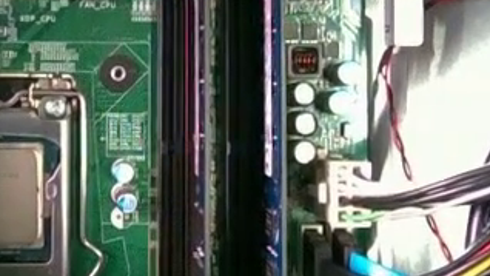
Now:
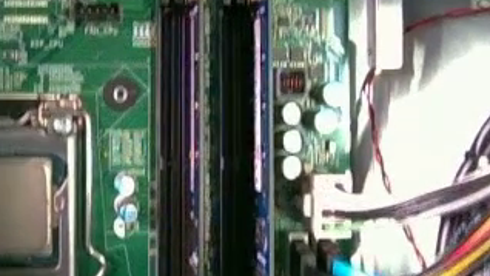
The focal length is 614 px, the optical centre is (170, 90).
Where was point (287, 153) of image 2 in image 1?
[300, 136]
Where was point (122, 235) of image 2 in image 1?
[120, 226]
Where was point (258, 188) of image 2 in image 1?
[268, 174]
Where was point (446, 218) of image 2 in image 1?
[476, 205]
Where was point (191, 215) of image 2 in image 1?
[196, 204]
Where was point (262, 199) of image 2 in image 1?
[274, 186]
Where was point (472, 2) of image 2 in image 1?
out of view
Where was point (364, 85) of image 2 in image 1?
[381, 65]
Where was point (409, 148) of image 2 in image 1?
[429, 134]
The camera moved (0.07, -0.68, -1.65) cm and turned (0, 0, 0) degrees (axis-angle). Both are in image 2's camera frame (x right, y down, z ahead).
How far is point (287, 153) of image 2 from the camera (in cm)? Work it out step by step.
Match in image 1: (300, 136)
Lens distortion: small
Corrected for the turn = (300, 136) rotated by (0, 0, 0) degrees = (300, 136)
Disparity in y = 136 - 153 = -17 px
Pixels from centre = 136 - 90 = 46 px
Depth = (focal length * move down - pixels from centre * move ahead) / disparity = (614 * (-0.68) - 46 * (-1.65)) / (-17) = (-417.52 - (-75.9)) / (-17) = -341.62 / (-17) = 20.1 cm
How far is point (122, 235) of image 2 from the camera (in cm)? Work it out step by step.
Match in image 1: (120, 226)
Lens distortion: small
Corrected for the turn = (120, 226) rotated by (0, 0, 0) degrees = (120, 226)
Disparity in y = 226 - 235 = -9 px, too small to triangulate
Depth by eye: about 20.9 cm
